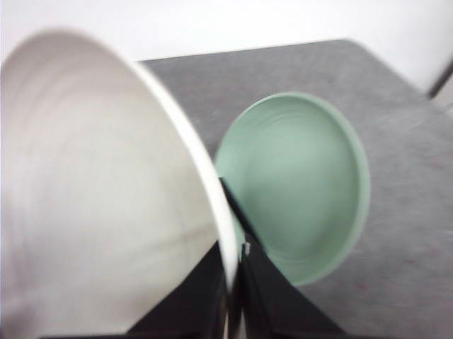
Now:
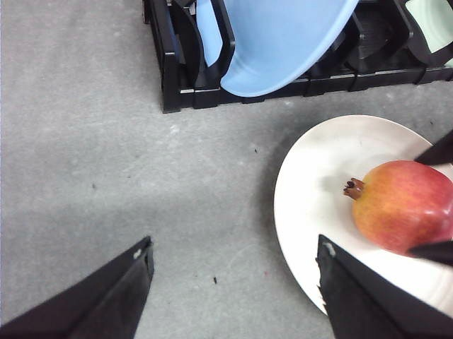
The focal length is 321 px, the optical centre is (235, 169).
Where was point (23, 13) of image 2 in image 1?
out of view
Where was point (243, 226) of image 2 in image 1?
out of view
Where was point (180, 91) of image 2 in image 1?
out of view
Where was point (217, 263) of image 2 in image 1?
out of view
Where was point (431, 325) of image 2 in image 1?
on the gripper
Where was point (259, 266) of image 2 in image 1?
out of view
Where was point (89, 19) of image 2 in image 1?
out of view
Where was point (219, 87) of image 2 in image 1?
out of view
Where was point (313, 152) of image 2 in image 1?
out of view
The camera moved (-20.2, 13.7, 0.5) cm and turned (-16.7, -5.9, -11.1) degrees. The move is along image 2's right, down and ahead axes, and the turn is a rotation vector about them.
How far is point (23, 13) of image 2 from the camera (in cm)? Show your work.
In image 1: out of view, so can't triangulate
Depth by eye ≈ 31.8 cm
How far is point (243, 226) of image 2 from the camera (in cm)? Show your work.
In image 1: out of view, so can't triangulate
Depth by eye ≈ 28.5 cm
